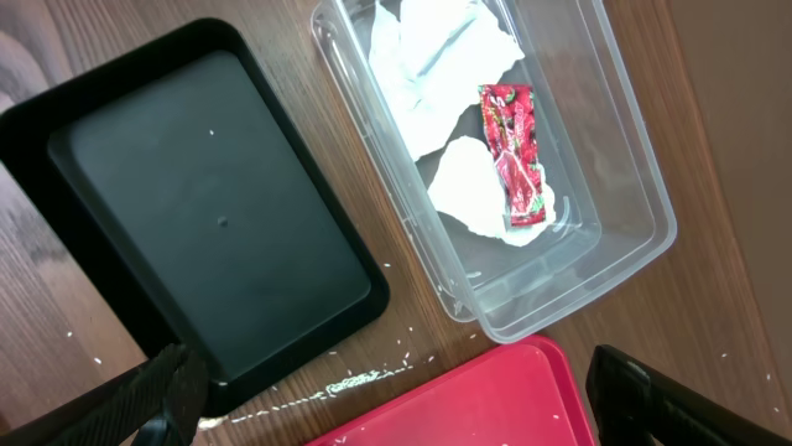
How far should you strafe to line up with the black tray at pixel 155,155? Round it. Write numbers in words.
left by twenty centimetres
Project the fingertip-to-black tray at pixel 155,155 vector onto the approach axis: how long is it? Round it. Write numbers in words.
twenty-five centimetres
